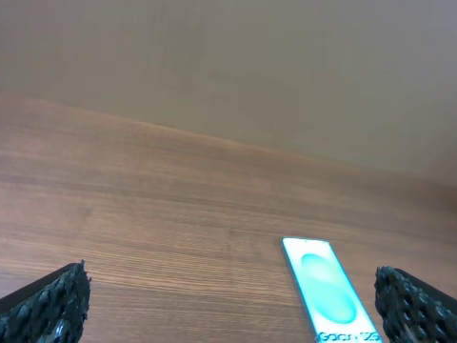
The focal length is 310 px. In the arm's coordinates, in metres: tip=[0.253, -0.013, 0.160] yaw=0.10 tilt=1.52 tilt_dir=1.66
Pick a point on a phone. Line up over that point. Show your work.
Phone: at (340, 319)
Spot straight below the gripper: below the picture
Offset right in the picture ≈ 0.152 m
Offset up in the picture ≈ 0.132 m
Picture right, in the arm's axes = (cos(yaw), sin(yaw)) = (cos(0.10), sin(0.10)) = (0.995, 0.100)
Picture up, in the arm's axes = (-sin(yaw), cos(yaw)) = (-0.100, 0.995)
Move = offset right · picture right + offset up · picture up = 0.152 · (0.995, 0.100) + 0.132 · (-0.100, 0.995) = (0.138, 0.147) m
Target = tip + move = (0.253, -0.013) + (0.138, 0.147) = (0.391, 0.134) m
Distance to move = √(0.138² + 0.147²) = 0.202 m
Already lined up (within 0.02 m)? 0.202 ≥ 0.02, so no
